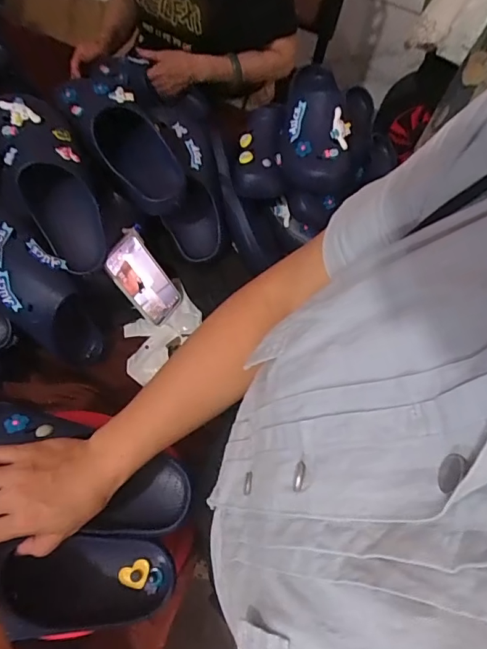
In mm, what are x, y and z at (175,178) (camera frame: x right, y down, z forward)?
(-116, -245, 797)

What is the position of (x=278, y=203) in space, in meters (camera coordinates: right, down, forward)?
(0.068, -0.236, 0.936)

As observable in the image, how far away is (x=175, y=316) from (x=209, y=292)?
3.15 inches

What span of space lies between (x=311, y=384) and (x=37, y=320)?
576 mm

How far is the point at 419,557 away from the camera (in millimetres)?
173

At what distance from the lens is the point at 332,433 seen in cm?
22.7

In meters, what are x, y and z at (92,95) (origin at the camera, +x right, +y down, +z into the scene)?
(-0.248, -0.375, 0.778)

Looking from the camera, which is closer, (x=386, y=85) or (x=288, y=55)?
(x=288, y=55)

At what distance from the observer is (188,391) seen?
0.427 metres

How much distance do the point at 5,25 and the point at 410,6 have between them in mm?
1336

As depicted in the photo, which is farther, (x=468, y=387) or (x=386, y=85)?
(x=386, y=85)

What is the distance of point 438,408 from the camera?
0.190 metres

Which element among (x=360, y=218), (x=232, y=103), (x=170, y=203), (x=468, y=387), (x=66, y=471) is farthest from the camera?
(x=232, y=103)

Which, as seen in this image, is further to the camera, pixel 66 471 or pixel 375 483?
pixel 66 471

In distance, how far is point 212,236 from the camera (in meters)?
0.862

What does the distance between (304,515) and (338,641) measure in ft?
0.179

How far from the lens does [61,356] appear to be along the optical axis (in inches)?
30.85

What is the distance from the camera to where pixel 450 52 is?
1084mm

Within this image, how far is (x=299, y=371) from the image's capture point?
10.21 inches

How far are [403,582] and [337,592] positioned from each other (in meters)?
0.033

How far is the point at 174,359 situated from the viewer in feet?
1.429

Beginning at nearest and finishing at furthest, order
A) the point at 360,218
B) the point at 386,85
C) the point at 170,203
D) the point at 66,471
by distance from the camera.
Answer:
the point at 360,218
the point at 66,471
the point at 170,203
the point at 386,85

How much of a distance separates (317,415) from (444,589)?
9.5cm
